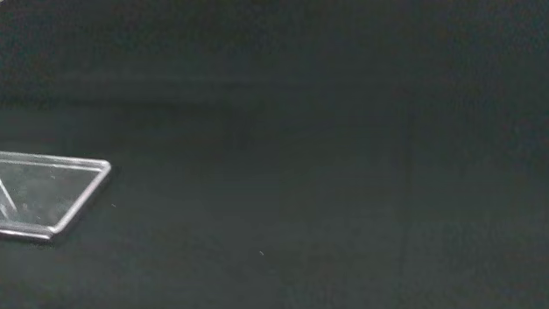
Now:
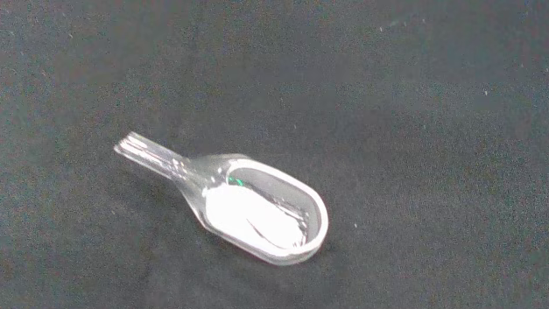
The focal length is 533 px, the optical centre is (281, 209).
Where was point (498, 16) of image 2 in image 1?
out of view
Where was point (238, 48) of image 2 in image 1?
[440, 264]
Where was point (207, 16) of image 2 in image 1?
[410, 232]
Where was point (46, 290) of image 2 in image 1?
out of view
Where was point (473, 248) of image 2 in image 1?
out of view
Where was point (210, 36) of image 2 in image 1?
[415, 251]
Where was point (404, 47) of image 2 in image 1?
out of view
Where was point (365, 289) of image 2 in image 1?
out of view
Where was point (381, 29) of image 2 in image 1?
out of view
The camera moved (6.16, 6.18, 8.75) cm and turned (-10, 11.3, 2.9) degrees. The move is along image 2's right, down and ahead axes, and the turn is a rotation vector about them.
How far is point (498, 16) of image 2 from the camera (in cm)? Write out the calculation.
In image 1: out of view, so can't triangulate
Depth ≈ 34.1 cm
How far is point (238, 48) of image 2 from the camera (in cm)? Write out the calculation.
In image 1: (440, 264)
Lens distortion: small
Corrected for the turn = (440, 264) rotated by (10, -11.3, -2.9) degrees = (330, 165)
Parallax in y = 165 − 48 = 117 px
Pixels from centre = 165 − 209 = -44 px
Depth = (focal length × move down − pixels from centre × move ahead) ÷ parallax = (533 × 6.18 − (-44) × 8.75) ÷ 117 = (3293.94 − (-385)) ÷ 117 = 3678.94 ÷ 117 = 31.4 cm
